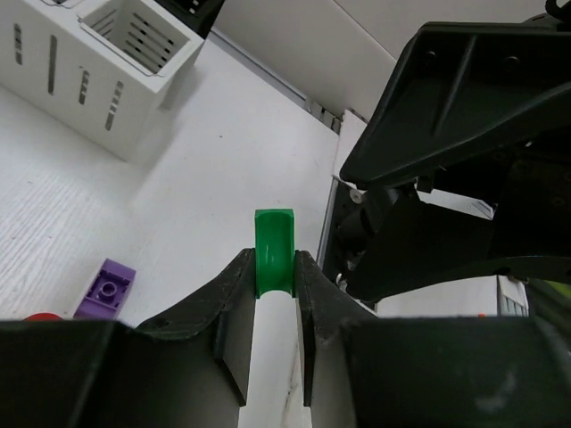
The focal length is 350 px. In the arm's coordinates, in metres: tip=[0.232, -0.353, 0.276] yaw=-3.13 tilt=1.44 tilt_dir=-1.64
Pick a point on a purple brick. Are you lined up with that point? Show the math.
Purple brick: at (110, 289)
Going straight down, the gripper lands at: (274, 257)
Error right in the image ≈ -0.042 m
Error up in the image ≈ 0.049 m, ignoring height (the point only appears below the landing spot because of the viewpoint)
Image right, in the arm's axes = (cos(yaw), sin(yaw)) = (cos(-3.13), sin(-3.13)) = (-1.000, -0.012)
Image up, in the arm's axes = (-sin(yaw), cos(yaw)) = (0.012, -1.000)
Move = error right × image right + error up × image up = -0.042 × (-1.000, -0.012) + 0.049 × (0.012, -1.000) = (0.043, -0.048) m
Target = tip + move = (0.232, -0.353) + (0.043, -0.048) = (0.275, -0.401) m
Length of the move = √(0.043² + (-0.048)²) = 0.064 m
Lined up (within 0.02 m)? 0.064 ≥ 0.02, so no
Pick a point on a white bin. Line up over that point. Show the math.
White bin: at (95, 62)
Going straight down, the gripper lands at: (274, 257)
Error right in the image ≈ -0.109 m
Error up in the image ≈ 0.216 m
Image right, in the arm's axes = (cos(yaw), sin(yaw)) = (cos(-3.13), sin(-3.13)) = (-1.000, -0.012)
Image up, in the arm's axes = (-sin(yaw), cos(yaw)) = (0.012, -1.000)
Move = error right × image right + error up × image up = -0.109 × (-1.000, -0.012) + 0.216 × (0.012, -1.000) = (0.112, -0.215) m
Target = tip + move = (0.232, -0.353) + (0.112, -0.215) = (0.344, -0.568) m
Length of the move = √(0.112² + (-0.215)²) = 0.242 m
Lined up before the move (within 0.02 m)? 0.242 ≥ 0.02, so no
